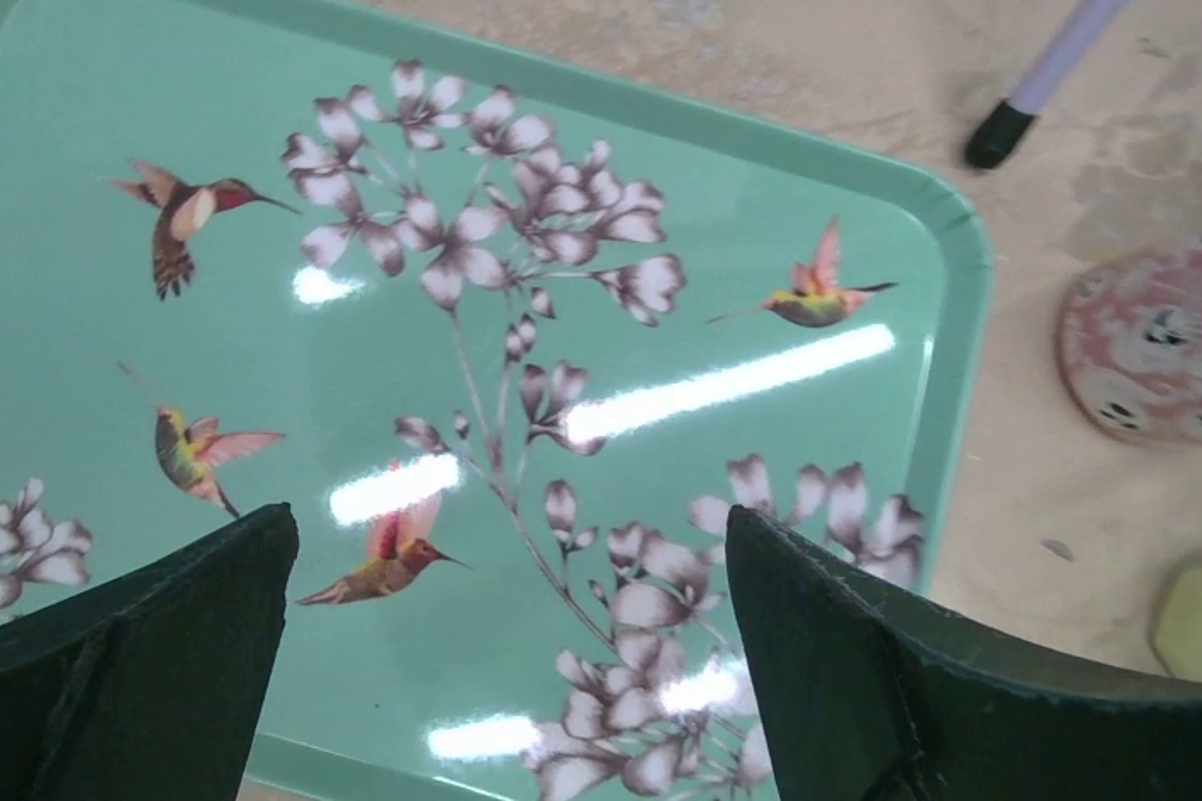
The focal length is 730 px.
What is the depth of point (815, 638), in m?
0.100
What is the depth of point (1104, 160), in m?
0.328
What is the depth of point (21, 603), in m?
0.286
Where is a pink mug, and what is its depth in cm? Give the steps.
Pixel: (1160, 308)
Edge pixels: (1157, 246), (1157, 440)
Span in pixels = 440 - 246 = 194 px
Actual span ≈ 7.6 cm
Depth = focal length · actual span / span in pixels = 730 · 7.6 / 194 = 28.6 cm
